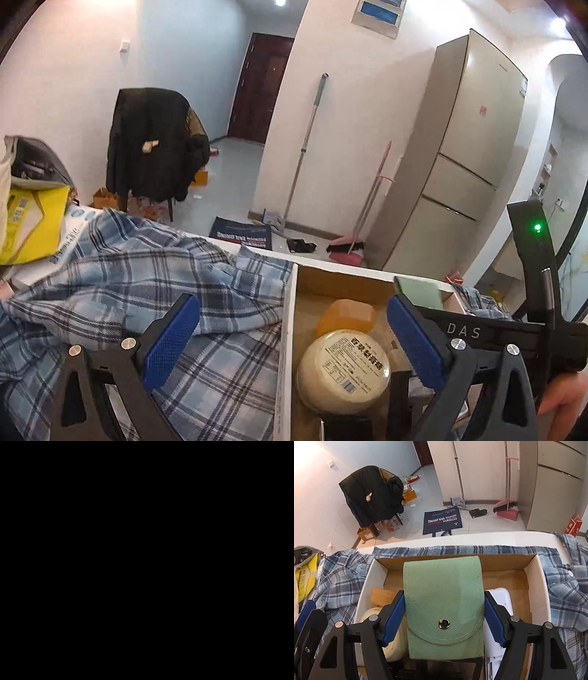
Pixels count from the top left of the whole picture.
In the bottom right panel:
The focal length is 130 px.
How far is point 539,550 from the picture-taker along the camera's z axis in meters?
0.174

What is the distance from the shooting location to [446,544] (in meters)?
0.231

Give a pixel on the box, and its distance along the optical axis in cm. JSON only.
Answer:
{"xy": [534, 578], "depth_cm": 12.8}

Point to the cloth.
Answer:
(573, 586)

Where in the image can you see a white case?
(500, 603)

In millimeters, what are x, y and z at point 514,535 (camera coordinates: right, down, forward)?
(139, -46, 211)

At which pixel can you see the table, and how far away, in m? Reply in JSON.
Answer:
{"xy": [505, 536], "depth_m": 0.213}

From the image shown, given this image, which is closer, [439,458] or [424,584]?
[424,584]

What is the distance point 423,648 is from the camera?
3.75 inches

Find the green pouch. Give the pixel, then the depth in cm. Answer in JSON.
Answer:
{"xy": [443, 599], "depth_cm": 10.3}

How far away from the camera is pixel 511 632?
0.062 m

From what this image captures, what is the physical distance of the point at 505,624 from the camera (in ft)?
0.220

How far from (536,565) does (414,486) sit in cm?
279.2

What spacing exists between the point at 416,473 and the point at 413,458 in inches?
23.02

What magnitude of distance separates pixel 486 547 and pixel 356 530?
1.971m

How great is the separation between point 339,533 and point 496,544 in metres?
1.849

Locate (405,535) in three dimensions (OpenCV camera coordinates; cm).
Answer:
(-41.2, -28.5, 143.7)

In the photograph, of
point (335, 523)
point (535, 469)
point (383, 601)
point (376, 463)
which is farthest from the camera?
point (376, 463)

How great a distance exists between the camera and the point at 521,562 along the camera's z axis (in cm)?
14.5

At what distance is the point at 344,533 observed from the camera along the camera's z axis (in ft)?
4.480

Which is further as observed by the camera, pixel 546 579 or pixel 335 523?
pixel 335 523

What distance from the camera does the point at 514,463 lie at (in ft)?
2.828
